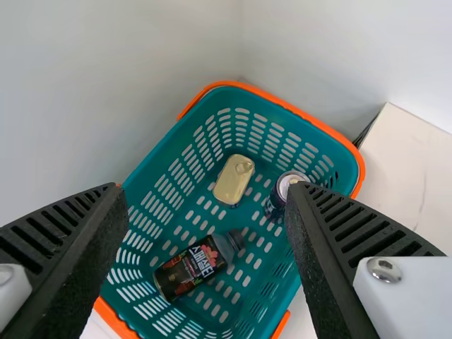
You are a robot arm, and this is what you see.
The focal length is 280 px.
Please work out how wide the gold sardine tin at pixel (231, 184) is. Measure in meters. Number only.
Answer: 0.056
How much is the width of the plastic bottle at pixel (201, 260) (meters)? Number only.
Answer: 0.063
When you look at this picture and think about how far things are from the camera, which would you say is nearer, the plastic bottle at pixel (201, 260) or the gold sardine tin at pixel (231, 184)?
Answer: plastic bottle
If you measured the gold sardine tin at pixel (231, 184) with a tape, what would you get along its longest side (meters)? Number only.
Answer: 0.103
